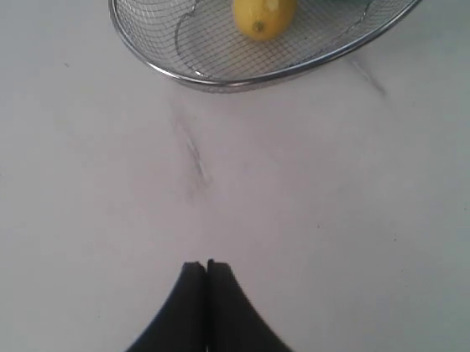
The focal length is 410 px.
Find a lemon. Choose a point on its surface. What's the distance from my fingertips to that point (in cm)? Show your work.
Where the fingertips would meet: pixel (205, 292), depth ~ 12.0 cm
Lemon: pixel (264, 17), depth ~ 35.5 cm
Forward = object depth - fingertip depth = 35.5 - 12.0 = 23.5 cm
Right of the fingertips ~ 5.3 cm
Down from the fingertips ~ -17.3 cm
Distance = sqrt(forward**2 + right**2 + down**2) = sqrt(23.5**2 + 5.3**2 + (-17.3)**2) = 29.7 cm
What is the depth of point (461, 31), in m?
0.407
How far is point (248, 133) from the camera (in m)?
0.366
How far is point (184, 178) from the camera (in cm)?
34.9
